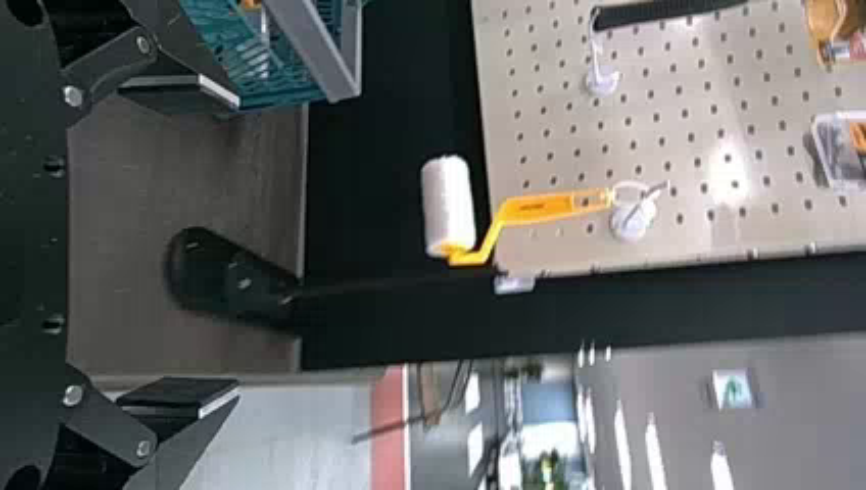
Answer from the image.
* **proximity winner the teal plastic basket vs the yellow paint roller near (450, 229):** yellow paint roller
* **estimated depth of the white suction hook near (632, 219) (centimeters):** 43.6
